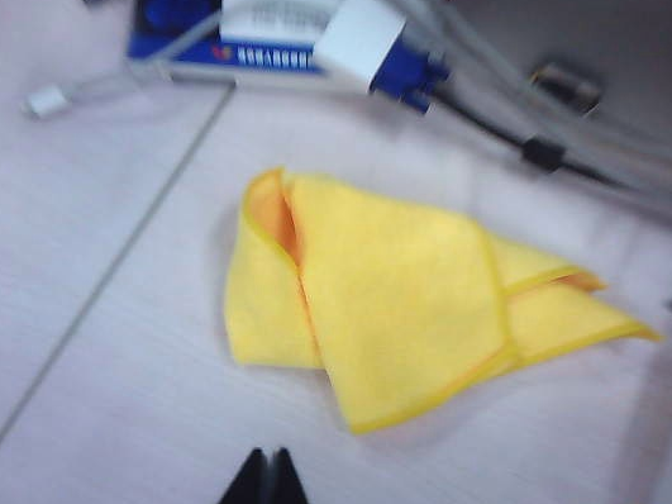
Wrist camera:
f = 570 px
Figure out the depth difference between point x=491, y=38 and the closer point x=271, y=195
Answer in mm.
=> 56
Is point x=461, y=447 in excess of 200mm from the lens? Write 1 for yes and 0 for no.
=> 1
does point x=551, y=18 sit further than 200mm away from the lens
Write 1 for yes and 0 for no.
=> 1
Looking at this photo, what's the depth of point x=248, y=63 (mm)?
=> 343
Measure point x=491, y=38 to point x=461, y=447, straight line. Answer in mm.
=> 243
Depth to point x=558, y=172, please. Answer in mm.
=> 368
